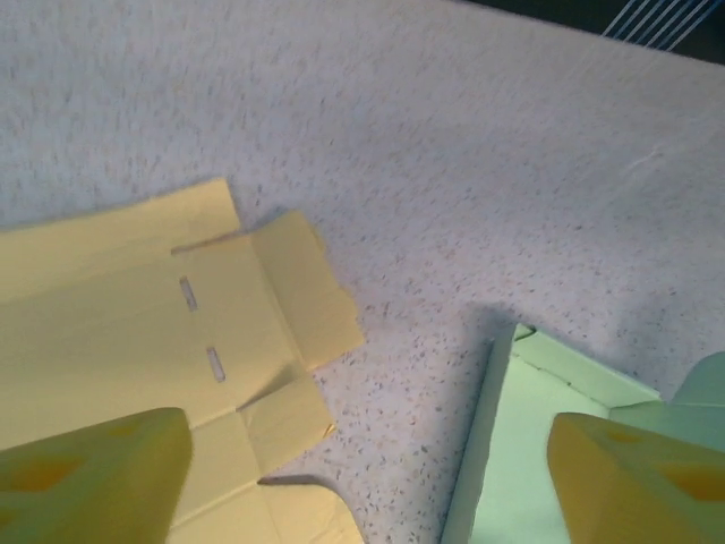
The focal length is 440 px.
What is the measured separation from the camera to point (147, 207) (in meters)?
0.270

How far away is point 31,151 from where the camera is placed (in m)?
0.268

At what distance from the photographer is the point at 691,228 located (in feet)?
1.429

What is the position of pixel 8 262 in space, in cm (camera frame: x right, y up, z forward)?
(-19.4, 0.5, 23.9)

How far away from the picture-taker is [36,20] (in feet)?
1.014

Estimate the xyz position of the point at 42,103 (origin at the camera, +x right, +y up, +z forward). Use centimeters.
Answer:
(-20.8, 10.9, 28.4)

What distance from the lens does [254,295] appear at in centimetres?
27.2

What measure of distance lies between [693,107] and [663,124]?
0.082 meters

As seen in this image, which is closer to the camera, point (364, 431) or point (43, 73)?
point (364, 431)

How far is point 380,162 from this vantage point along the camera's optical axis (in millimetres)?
349

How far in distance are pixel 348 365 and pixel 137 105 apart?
0.230 metres

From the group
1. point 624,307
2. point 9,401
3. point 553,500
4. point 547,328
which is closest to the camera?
point 9,401

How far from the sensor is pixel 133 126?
0.297 m

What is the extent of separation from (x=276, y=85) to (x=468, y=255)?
202mm

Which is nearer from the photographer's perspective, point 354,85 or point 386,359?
point 386,359

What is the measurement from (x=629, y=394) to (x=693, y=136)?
386mm

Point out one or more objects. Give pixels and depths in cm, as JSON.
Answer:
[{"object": "yellow box blank", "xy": [125, 329], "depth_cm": 24.2}, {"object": "green paper box", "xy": [532, 421], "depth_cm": 29.3}]

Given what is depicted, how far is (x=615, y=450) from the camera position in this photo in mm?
71
